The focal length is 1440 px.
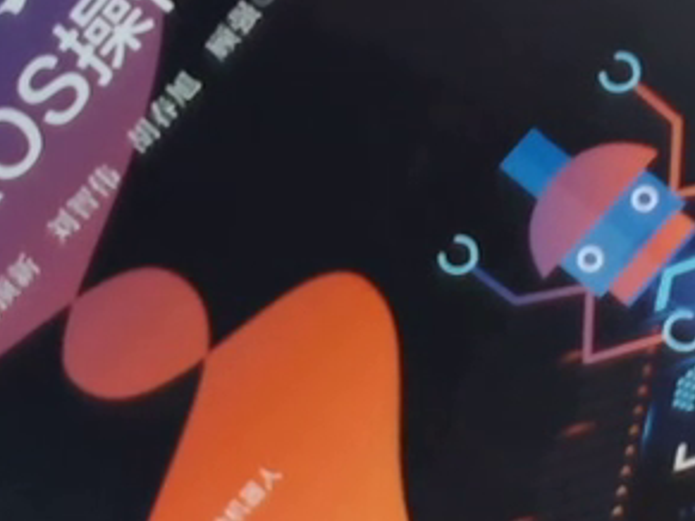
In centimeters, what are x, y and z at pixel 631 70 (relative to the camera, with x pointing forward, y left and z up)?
(24.5, -4.6, 3.1)

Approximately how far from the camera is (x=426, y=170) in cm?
24.5

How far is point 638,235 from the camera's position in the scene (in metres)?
0.240

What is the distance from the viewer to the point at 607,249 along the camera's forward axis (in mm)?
240

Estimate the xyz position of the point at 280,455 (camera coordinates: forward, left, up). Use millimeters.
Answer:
(238, 11, -32)

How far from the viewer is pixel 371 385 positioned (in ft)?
0.785

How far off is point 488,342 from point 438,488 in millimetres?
25

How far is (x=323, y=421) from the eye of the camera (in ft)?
0.784

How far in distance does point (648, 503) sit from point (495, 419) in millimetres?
27

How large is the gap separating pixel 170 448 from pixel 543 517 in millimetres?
62

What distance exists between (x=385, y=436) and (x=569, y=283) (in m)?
0.039

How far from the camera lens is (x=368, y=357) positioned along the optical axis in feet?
0.788

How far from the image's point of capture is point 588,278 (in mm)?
240

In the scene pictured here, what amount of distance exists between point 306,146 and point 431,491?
2.42 inches

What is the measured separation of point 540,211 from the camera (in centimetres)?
24.2

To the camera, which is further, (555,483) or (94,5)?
(94,5)

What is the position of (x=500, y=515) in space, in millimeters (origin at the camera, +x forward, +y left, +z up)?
(234, -25, -41)

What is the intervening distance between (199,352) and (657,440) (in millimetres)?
76

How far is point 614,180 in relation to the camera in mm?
242
